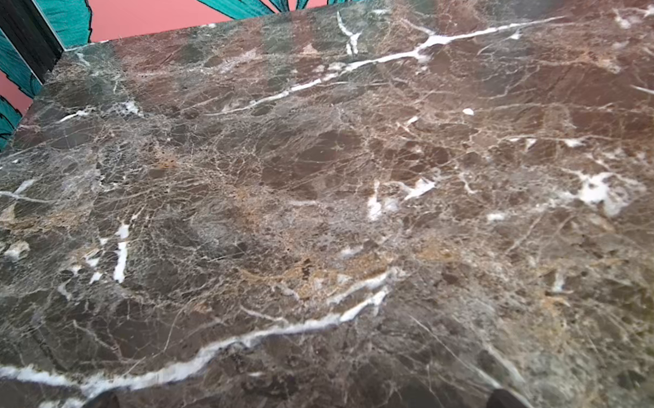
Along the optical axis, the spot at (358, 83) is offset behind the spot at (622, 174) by 72 mm.
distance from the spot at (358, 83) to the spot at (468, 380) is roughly 200 mm
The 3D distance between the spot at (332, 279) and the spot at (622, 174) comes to 165 mm.
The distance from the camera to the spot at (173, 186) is 230 mm.
